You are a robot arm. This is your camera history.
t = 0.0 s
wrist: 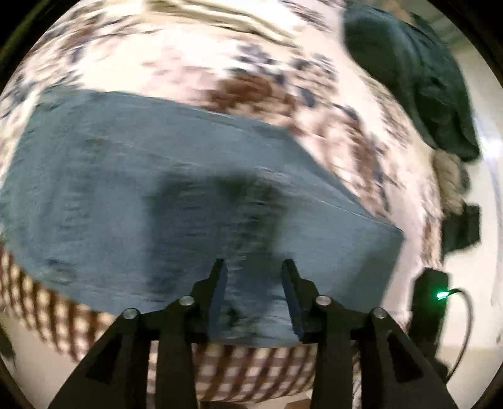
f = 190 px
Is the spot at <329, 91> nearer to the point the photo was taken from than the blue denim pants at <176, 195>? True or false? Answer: false
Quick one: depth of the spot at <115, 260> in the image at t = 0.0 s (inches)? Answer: roughly 4.8 in
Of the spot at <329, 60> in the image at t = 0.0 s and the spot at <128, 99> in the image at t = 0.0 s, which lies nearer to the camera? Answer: the spot at <128, 99> in the image at t = 0.0 s
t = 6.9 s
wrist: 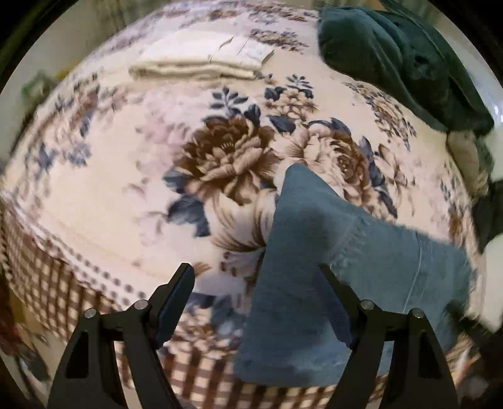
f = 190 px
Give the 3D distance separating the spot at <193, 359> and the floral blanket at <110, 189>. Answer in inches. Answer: roughly 9.5 in
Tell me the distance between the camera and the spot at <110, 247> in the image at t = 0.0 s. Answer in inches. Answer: roughly 4.8 in
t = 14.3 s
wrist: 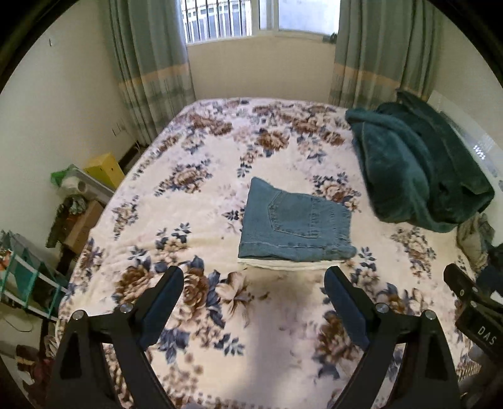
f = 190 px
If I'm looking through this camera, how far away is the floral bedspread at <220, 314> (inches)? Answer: roughly 14.0 in
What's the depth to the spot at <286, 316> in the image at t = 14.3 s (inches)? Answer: roughly 13.7 in
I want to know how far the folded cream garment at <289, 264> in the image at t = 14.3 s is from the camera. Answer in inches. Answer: roughly 16.6 in
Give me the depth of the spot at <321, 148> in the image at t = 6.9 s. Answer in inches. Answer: roughly 10.6 in
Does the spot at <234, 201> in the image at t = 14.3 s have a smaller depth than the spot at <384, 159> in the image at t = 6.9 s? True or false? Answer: false
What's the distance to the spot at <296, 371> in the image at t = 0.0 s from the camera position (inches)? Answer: roughly 7.6 in
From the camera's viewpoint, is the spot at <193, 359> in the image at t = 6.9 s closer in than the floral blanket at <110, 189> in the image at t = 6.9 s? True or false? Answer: true
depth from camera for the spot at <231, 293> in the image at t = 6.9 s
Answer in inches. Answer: roughly 7.7 in
